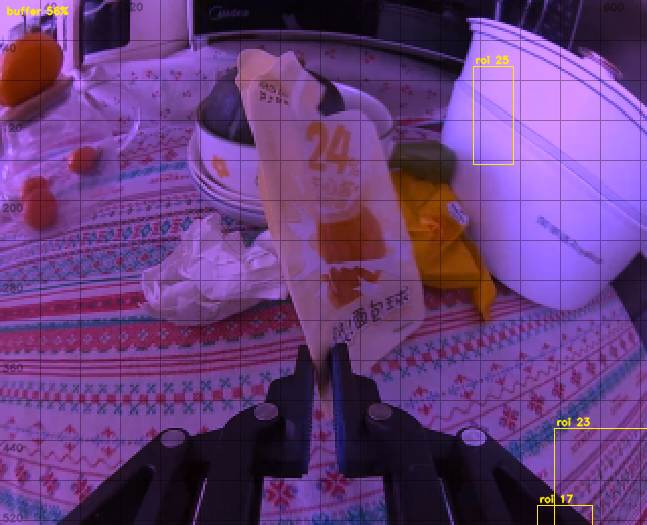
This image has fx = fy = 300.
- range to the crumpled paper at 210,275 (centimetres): 14
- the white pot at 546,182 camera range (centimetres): 14
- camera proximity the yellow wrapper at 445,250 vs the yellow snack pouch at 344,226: yellow snack pouch
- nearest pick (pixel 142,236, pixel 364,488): pixel 364,488
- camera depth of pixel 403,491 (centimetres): 4
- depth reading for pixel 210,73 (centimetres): 27
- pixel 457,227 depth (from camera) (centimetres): 19
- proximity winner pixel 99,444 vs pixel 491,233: pixel 99,444
